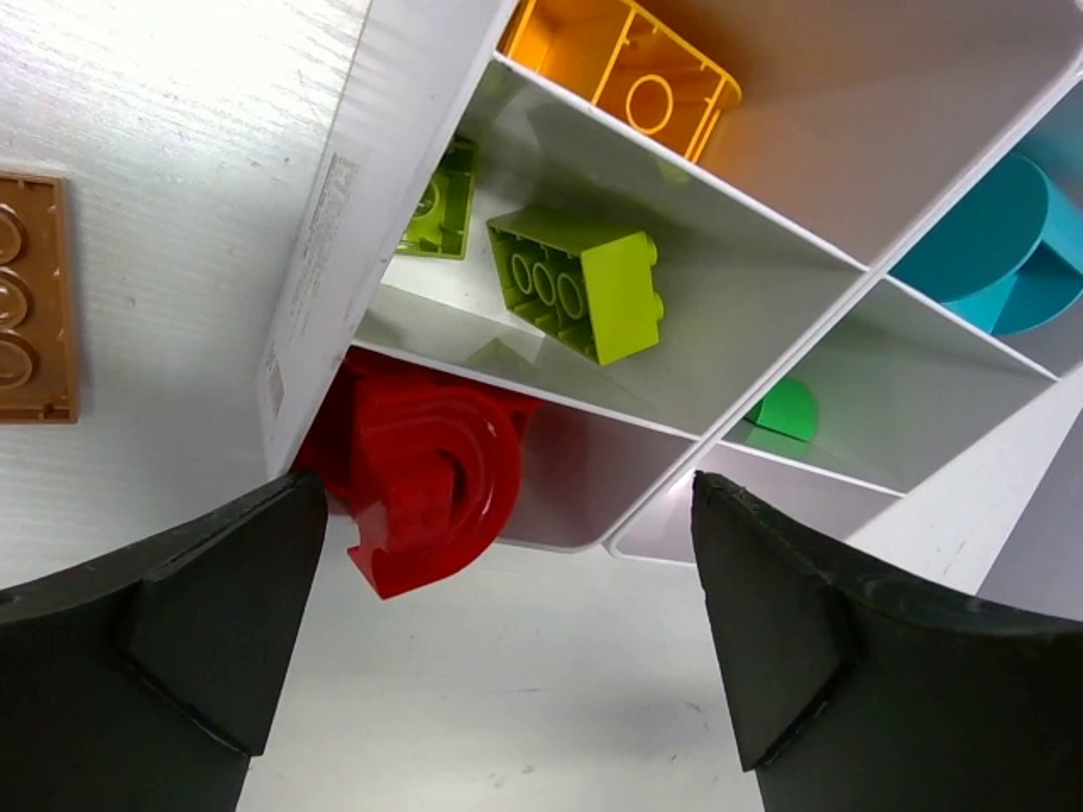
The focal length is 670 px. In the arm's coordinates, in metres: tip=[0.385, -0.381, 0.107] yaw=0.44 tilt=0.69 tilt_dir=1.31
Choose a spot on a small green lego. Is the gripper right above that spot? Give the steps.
Small green lego: pixel (572, 271)
Going straight down, the gripper lands at: (484, 467)
Gap right in the image ≈ 0.037 m
Gap up in the image ≈ 0.040 m
Image right, in the arm's axes = (cos(yaw), sin(yaw)) = (cos(0.44), sin(0.44)) = (0.905, 0.426)
Image up, in the arm's axes = (-sin(yaw), cos(yaw)) = (-0.426, 0.905)
Move = gap right * image right + gap up * image up = 0.037 * (0.905, 0.426) + 0.040 * (-0.426, 0.905) = (0.016, 0.052) m
New position = tip + move = (0.385, -0.381) + (0.016, 0.052) = (0.401, -0.329) m
Length of the move = sqrt(0.016^2 + 0.052^2) = 0.054 m
Lined up (within 0.02 m)? 0.054 >= 0.02, so no
